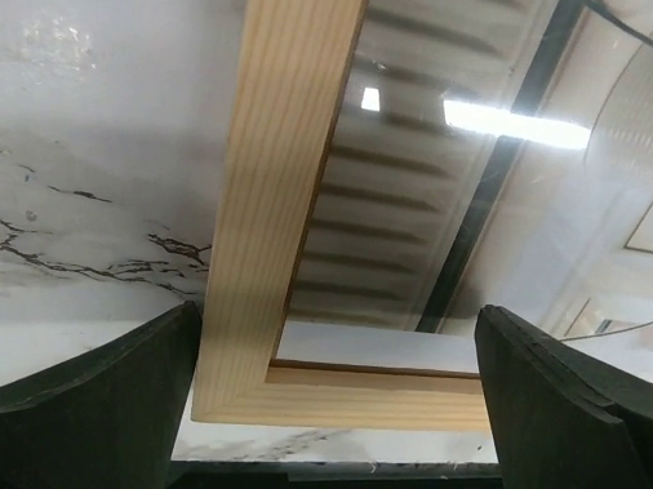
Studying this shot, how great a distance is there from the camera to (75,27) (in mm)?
109

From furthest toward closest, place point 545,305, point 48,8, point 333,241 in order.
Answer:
point 545,305, point 333,241, point 48,8

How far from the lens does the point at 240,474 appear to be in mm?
218

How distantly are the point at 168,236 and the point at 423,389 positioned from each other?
0.319 feet

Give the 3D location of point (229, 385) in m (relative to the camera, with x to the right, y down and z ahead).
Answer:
(-0.029, 0.043, 0.154)

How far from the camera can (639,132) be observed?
133 mm

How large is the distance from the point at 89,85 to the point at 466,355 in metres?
0.138

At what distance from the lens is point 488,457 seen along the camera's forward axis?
22.4 centimetres

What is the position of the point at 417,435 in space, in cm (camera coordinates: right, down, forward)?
(3.8, 8.0, 20.8)

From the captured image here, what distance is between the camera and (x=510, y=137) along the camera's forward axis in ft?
0.426

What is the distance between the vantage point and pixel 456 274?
0.153 metres

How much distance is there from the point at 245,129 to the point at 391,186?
0.042 meters

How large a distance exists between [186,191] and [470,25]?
80 mm

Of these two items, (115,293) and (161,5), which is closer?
(161,5)

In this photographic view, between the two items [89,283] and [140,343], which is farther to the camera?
[89,283]

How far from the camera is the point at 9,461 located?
67mm

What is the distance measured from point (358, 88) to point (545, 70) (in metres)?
0.047

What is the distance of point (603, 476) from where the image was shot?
7.3 centimetres

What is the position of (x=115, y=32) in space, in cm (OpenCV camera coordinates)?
(-4.4, -4.5, 11.0)

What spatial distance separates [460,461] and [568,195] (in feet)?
0.455

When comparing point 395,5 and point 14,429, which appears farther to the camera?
point 395,5

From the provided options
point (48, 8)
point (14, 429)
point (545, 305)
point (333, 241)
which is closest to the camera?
point (14, 429)

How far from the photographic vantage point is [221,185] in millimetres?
133
